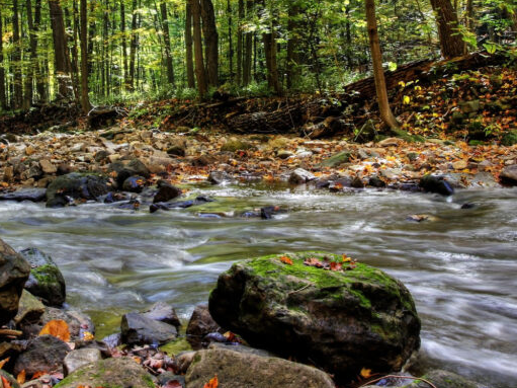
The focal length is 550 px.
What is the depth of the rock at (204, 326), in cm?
343.8
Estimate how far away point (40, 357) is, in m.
2.918
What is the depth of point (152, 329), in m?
3.361
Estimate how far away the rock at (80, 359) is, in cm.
282.8
